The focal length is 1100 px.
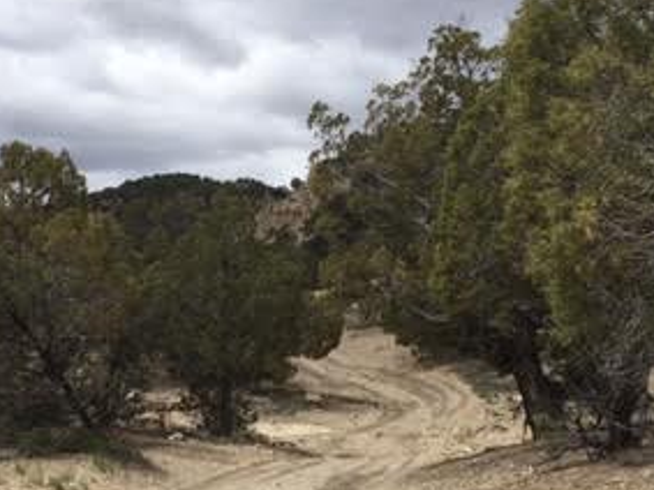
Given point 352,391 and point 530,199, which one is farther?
point 352,391

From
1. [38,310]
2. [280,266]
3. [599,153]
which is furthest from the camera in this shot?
[280,266]

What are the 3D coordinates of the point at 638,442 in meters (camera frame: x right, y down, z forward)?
(5.22, 3.35, 19.07)

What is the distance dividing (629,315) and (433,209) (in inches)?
578

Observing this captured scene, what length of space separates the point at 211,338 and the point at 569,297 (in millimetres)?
21610

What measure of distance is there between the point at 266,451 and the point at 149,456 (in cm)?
563

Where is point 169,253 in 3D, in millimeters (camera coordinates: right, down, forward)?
(-4991, 254, 34863)

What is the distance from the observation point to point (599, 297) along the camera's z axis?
1143 centimetres

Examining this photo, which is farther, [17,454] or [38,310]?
[38,310]

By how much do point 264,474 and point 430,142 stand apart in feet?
29.0

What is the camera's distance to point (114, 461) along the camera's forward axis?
2217 cm

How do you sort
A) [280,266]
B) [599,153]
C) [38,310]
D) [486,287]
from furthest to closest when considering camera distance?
[280,266] > [38,310] > [486,287] > [599,153]

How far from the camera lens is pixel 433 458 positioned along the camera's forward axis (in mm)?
26739

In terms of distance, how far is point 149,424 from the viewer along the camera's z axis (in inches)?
1316

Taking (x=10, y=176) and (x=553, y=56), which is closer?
(x=553, y=56)

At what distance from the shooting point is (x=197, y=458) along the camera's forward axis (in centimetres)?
2556

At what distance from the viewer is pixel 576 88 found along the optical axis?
11929 mm

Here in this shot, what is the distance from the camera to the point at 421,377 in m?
58.6

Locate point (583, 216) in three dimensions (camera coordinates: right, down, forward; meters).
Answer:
(2.27, -0.24, 10.30)

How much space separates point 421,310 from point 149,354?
9.56 m

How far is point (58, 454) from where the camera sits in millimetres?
23155

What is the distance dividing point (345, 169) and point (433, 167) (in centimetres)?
302

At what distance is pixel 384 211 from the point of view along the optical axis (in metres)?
27.4
